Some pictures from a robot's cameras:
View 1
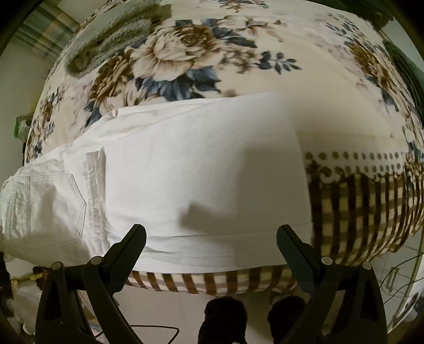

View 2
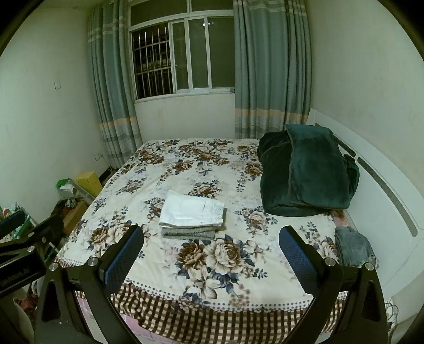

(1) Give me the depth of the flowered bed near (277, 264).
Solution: Maybe 25.6 inches.
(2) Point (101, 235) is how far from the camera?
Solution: The camera is 31.0 inches from point (101, 235).
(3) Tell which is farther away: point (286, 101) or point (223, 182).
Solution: Point (286, 101) lies farther out.
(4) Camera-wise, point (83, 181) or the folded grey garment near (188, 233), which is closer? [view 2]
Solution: The folded grey garment near (188, 233).
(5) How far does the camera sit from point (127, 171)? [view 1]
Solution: Close to 8.8 inches.
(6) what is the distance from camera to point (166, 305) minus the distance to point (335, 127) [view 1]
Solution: Point (166, 305) is 16.9 inches farther back.
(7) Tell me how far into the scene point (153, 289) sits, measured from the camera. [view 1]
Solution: Close to 9.9 inches.
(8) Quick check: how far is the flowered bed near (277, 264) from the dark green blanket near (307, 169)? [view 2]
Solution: That's roughly 22.1 inches.
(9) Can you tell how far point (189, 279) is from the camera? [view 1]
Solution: About 8.8 inches.
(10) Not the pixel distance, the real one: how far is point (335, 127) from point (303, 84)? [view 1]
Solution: 3.5 inches or so.
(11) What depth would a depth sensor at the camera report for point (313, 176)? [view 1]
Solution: Around 7.7 inches.
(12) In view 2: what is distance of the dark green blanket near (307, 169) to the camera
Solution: The depth is 33.4 inches.
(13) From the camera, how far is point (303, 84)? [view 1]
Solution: 8.1 inches.
